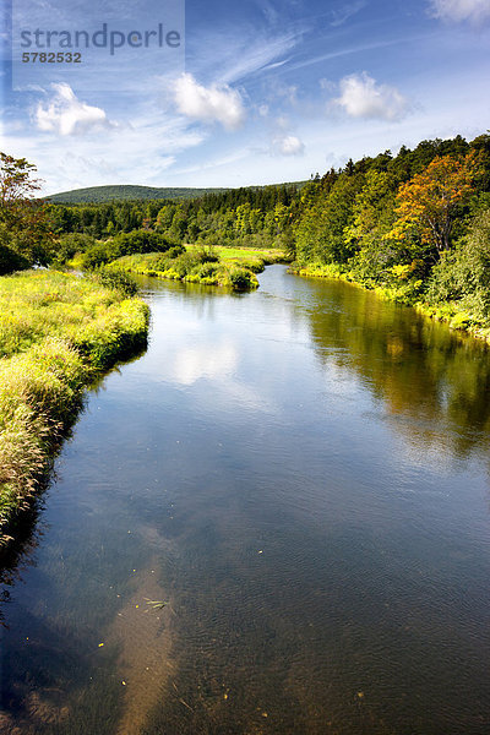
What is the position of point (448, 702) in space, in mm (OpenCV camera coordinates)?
(2445, 4017, 5234)

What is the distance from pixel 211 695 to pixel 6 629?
2914 mm

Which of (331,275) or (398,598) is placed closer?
(398,598)

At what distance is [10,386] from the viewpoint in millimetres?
9805

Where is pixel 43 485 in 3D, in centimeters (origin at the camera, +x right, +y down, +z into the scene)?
(-424, 249, 919)

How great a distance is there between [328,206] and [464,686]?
66791 millimetres

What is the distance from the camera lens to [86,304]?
21.8 m

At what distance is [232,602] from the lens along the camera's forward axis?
6.44 meters

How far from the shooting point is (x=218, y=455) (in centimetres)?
1079

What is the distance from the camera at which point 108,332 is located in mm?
17906

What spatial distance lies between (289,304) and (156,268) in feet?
90.6

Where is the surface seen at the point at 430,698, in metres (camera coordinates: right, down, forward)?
(2.24, 4.00, 5.27)

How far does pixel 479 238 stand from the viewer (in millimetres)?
23625

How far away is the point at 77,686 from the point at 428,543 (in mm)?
6109

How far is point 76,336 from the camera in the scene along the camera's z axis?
16250 millimetres

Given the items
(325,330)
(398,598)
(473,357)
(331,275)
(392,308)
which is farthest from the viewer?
(331,275)

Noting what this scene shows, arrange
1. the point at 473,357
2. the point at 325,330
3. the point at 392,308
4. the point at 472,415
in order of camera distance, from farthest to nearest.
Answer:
the point at 392,308 > the point at 325,330 > the point at 473,357 > the point at 472,415

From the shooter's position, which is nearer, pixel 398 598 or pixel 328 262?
pixel 398 598

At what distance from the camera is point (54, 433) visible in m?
10.2

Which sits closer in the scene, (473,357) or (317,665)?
(317,665)

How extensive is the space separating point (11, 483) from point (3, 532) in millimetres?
827

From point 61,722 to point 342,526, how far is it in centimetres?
534

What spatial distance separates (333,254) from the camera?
6219 centimetres
